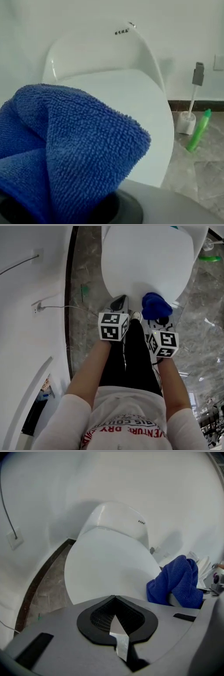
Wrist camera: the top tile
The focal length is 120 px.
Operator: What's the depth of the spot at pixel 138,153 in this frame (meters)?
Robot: 0.082 m
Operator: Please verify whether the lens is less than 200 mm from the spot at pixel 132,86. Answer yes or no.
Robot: no
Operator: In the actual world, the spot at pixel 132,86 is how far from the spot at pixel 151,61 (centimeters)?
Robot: 11.4 cm
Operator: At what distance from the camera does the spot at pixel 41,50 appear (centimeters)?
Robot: 68.1 cm
